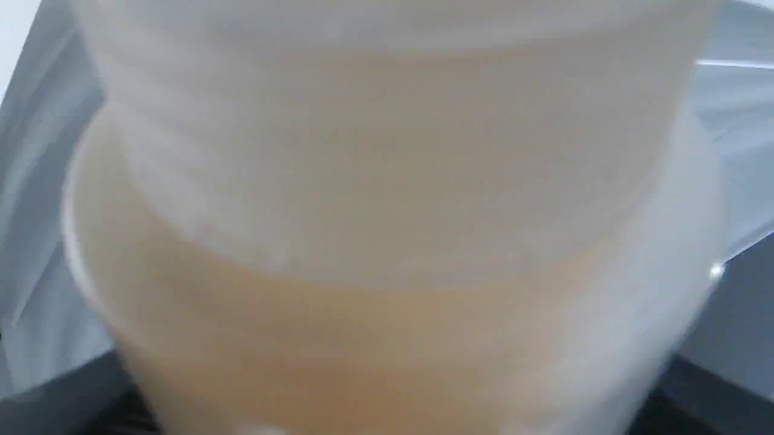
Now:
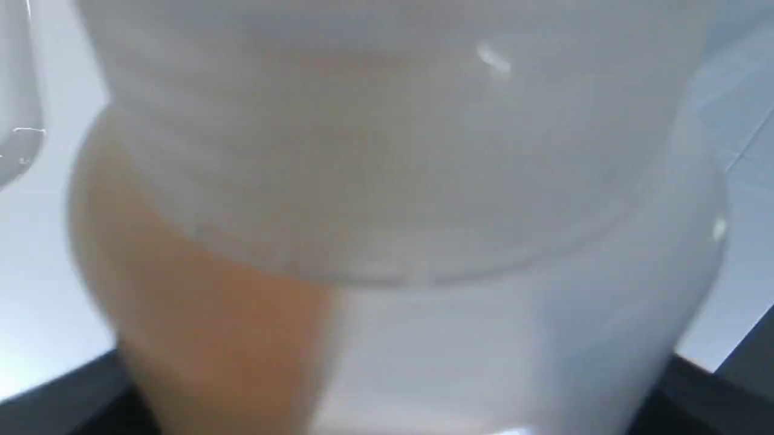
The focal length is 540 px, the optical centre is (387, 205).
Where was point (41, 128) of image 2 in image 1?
out of view
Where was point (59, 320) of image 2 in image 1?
out of view
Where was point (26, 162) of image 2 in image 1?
out of view
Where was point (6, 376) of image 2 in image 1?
out of view
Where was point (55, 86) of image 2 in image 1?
out of view
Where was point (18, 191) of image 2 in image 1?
out of view
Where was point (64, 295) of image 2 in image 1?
out of view
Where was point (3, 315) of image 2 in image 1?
out of view
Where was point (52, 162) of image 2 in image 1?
out of view
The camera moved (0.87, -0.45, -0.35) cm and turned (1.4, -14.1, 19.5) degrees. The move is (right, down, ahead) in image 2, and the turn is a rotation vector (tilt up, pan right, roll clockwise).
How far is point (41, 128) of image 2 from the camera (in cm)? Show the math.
Match in image 1: out of view, so can't triangulate
Estimated depth ≈ 34.3 cm
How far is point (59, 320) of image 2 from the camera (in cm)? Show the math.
Match in image 1: out of view, so can't triangulate
Estimated depth ≈ 44.5 cm
